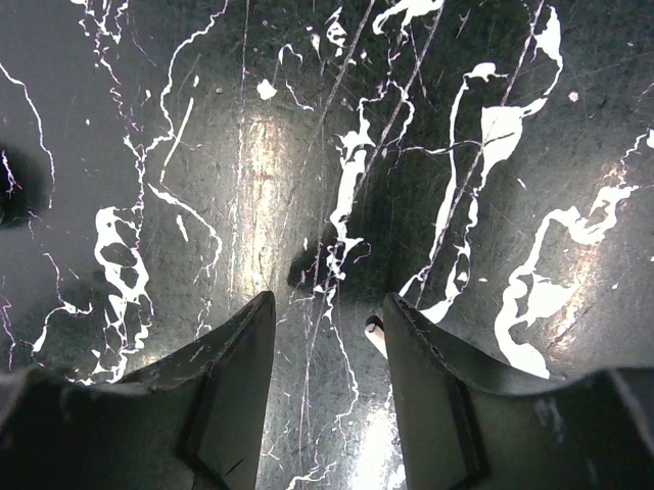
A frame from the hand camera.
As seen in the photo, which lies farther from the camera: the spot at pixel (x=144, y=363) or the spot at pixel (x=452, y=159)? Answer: spot at pixel (x=144, y=363)
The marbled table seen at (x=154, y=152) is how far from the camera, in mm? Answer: 155
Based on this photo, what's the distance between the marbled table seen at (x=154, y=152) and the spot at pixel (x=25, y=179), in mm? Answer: 66
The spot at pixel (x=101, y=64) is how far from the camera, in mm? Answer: 148
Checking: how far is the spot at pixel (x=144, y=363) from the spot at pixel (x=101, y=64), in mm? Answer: 132
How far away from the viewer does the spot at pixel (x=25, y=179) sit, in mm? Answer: 171
